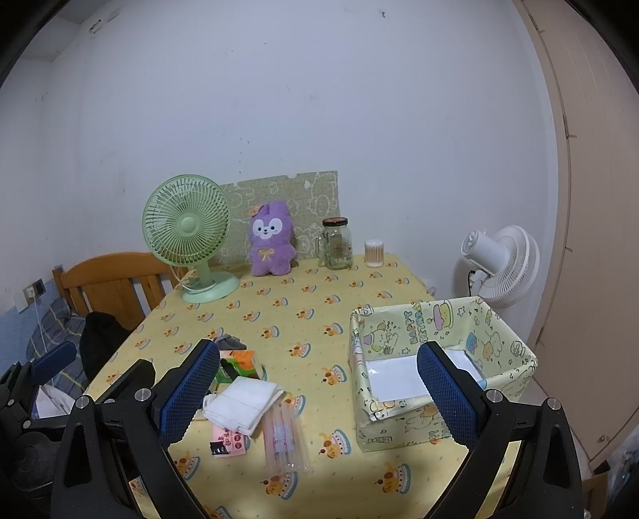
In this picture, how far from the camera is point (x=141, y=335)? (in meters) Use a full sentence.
From the viewpoint of this photo, point (x=141, y=335) is 0.448 m away.
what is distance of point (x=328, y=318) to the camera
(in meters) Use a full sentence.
Along the camera's viewing axis, point (x=328, y=318) is 0.477 m out.
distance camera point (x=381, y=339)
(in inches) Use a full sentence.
Point (x=381, y=339) sits 12.6 in from the camera.
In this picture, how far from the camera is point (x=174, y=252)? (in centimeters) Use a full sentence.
Point (x=174, y=252) appears at a camera distance of 48.8 cm.
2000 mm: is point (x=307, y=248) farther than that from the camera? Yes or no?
no
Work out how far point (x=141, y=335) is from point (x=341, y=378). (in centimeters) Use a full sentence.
Point (x=341, y=378) lies at a distance from point (x=141, y=335) of about 45.4 cm.
